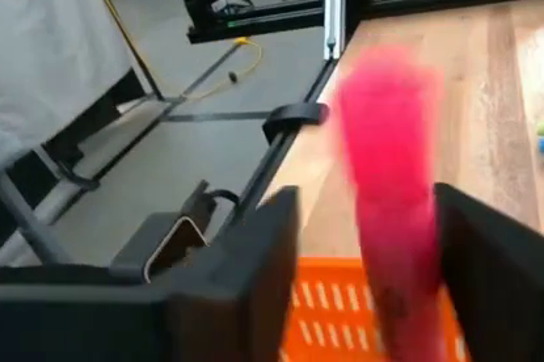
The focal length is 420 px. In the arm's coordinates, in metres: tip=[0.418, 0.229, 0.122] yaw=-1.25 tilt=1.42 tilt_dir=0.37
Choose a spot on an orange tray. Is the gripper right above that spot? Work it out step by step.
Orange tray: at (332, 327)
Where the gripper would land: below the image
Error right in the image ≈ -0.032 m
Error up in the image ≈ 0.036 m
Image right, in the arm's axes = (cos(yaw), sin(yaw)) = (cos(-1.25), sin(-1.25)) = (0.315, -0.949)
Image up, in the arm's axes = (-sin(yaw), cos(yaw)) = (0.949, 0.315)
Move = error right × image right + error up × image up = -0.032 × (0.315, -0.949) + 0.036 × (0.949, 0.315) = (0.024, 0.042) m
Goal = tip + move = (0.418, 0.229) + (0.024, 0.042) = (0.442, 0.271) m
Length of the move = √(0.024² + 0.042²) = 0.048 m
Lined up (within 0.02 m)? 0.048 ≥ 0.02, so no
